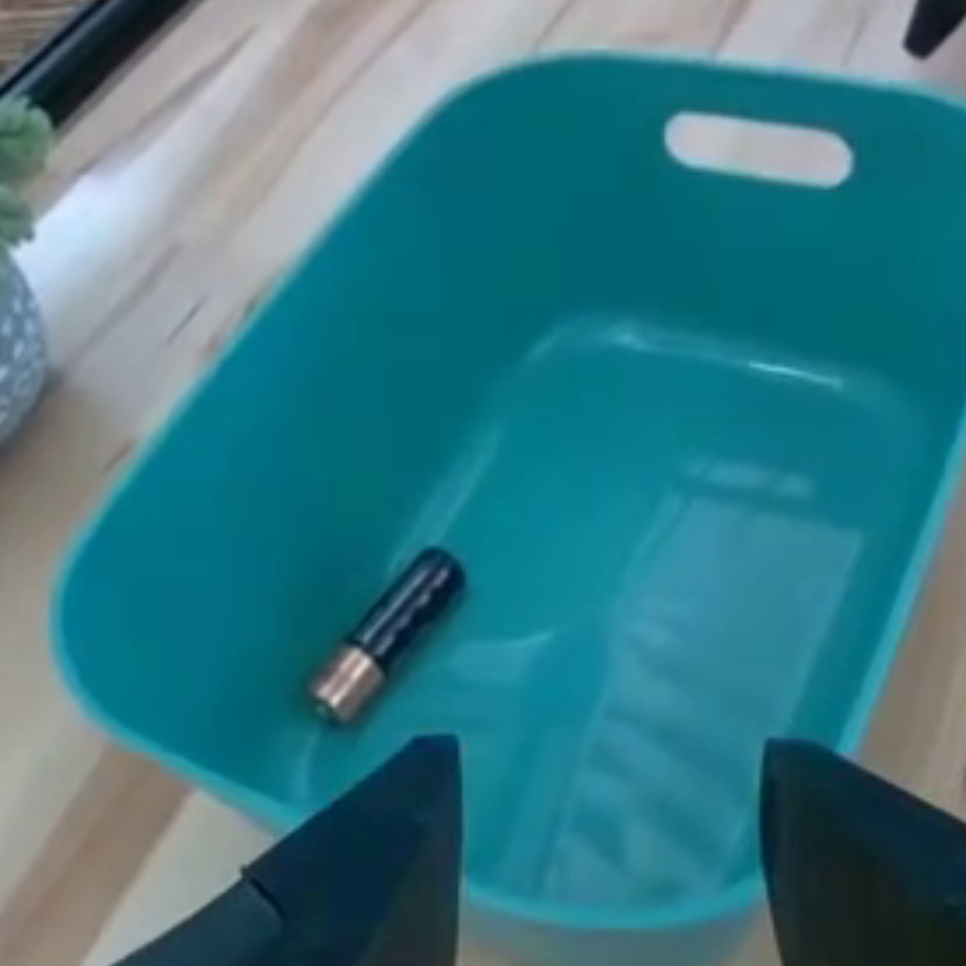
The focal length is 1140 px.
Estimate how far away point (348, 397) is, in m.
0.270
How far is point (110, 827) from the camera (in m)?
0.270
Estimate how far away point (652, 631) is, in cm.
27.5
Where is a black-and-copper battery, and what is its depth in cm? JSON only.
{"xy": [414, 600], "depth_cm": 27.6}
